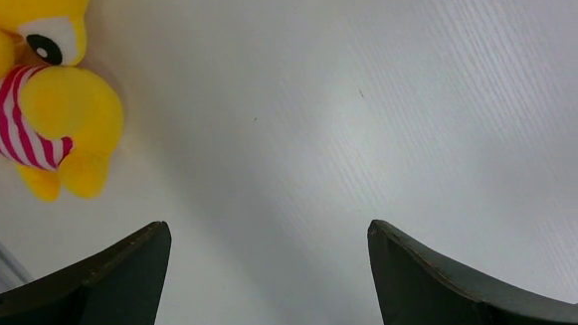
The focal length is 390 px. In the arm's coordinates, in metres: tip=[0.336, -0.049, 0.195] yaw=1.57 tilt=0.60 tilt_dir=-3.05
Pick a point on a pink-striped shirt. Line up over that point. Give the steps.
Pink-striped shirt: at (4, 128)
Where the gripper would land: (282, 146)
Error right in the image ≈ -0.180 m
Error up in the image ≈ 0.026 m
Image right, in the arm's axes = (cos(yaw), sin(yaw)) = (cos(1.57), sin(1.57)) = (0.001, 1.000)
Image up, in the arm's axes = (-sin(yaw), cos(yaw)) = (-1.000, 0.001)
Move = error right · image right + error up · image up = -0.180 · (0.001, 1.000) + 0.026 · (-1.000, 0.001) = (-0.026, -0.180) m
Target = tip + move = (0.336, -0.049) + (-0.026, -0.180) = (0.310, -0.229) m
Length of the move = √((-0.026)² + (-0.180)²) = 0.182 m
Lined up before the move (within 0.02 m)? 0.182 ≥ 0.02, so no
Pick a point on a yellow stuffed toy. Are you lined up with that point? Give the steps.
Yellow stuffed toy: at (48, 115)
Where the gripper would land: (282, 146)
Error right in the image ≈ -0.140 m
Error up in the image ≈ 0.035 m
Image right, in the arm's axes = (cos(yaw), sin(yaw)) = (cos(1.57), sin(1.57)) = (0.001, 1.000)
Image up, in the arm's axes = (-sin(yaw), cos(yaw)) = (-1.000, 0.001)
Move = error right · image right + error up · image up = -0.140 · (0.001, 1.000) + 0.035 · (-1.000, 0.001) = (-0.035, -0.140) m
Target = tip + move = (0.336, -0.049) + (-0.035, -0.140) = (0.301, -0.189) m
Length of the move = √((-0.035)² + (-0.140)²) = 0.144 m
Lined up (within 0.02 m)? 0.144 ≥ 0.02, so no
